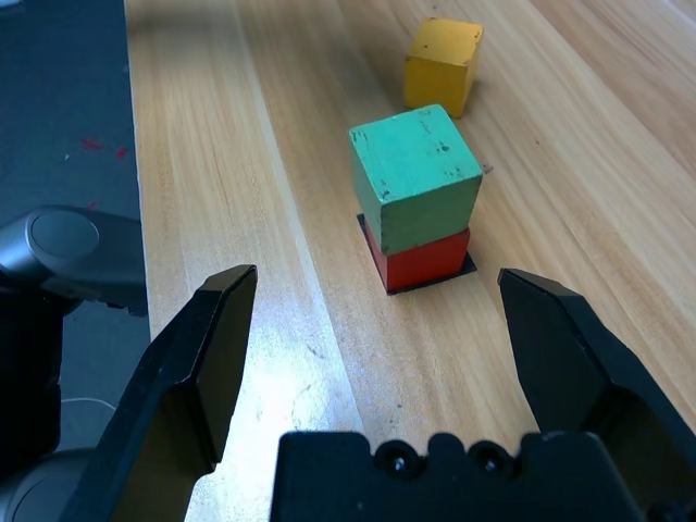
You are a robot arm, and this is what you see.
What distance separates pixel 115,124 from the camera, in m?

1.498 metres.

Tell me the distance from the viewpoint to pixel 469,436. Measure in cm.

Estimated at 18.3 centimetres.

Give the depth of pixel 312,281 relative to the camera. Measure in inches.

Maybe 8.9 inches.

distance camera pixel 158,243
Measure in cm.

About 24.7 centimetres.

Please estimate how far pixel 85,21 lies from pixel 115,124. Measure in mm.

About 742 millimetres.

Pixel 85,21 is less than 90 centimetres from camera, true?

No.

